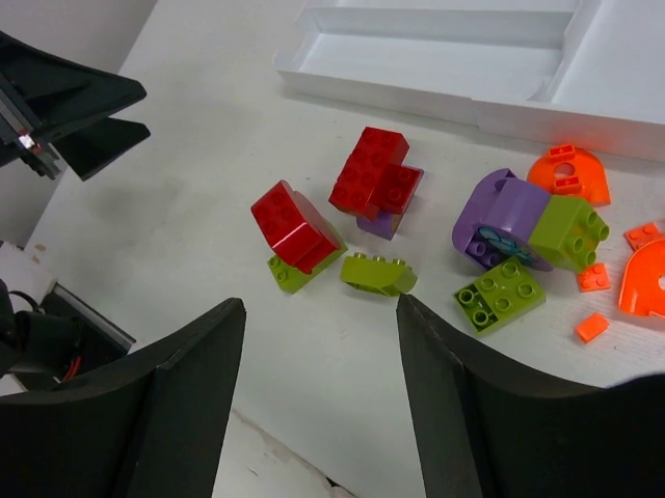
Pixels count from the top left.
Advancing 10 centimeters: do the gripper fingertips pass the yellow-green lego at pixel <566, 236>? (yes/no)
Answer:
Yes.
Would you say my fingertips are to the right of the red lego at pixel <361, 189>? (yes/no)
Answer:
No.
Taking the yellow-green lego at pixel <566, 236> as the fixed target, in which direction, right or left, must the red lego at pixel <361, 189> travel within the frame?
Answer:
Right.
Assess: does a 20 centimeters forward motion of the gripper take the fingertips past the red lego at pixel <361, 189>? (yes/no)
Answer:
Yes.
